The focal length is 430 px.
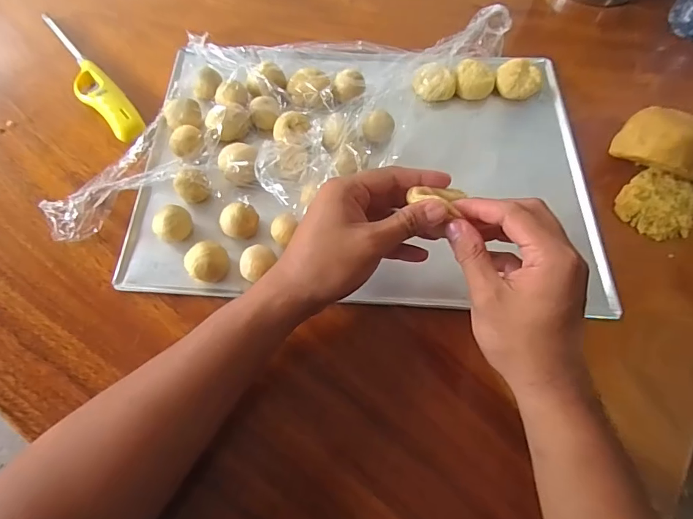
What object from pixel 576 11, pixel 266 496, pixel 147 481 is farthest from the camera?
pixel 576 11

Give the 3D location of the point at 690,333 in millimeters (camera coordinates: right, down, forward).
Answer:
(289, 63, 405)

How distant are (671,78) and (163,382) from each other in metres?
0.649

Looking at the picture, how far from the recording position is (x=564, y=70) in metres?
0.566

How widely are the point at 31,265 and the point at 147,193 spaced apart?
128 millimetres

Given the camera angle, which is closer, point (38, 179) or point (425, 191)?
point (425, 191)

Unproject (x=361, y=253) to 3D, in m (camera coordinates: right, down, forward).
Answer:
(0.009, -0.004, 0.299)

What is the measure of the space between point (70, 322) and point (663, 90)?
68.1 cm

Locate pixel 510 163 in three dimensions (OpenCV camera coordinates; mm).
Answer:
(172, -104, 484)

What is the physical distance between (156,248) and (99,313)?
0.078 metres

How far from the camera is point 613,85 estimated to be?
21.56 inches

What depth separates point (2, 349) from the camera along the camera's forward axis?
34.6 centimetres

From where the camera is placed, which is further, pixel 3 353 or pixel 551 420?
pixel 3 353

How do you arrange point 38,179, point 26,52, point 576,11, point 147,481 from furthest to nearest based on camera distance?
point 576,11, point 26,52, point 38,179, point 147,481

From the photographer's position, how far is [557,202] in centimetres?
46.7

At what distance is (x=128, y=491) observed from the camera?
0.266 metres

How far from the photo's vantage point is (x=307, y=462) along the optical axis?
0.338 meters

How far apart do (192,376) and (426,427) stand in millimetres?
189

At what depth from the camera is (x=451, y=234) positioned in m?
0.332

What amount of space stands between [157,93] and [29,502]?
41.5 cm

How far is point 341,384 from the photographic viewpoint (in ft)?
1.208

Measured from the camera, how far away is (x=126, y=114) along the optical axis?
44.6 centimetres

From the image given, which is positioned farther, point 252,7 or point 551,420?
point 252,7
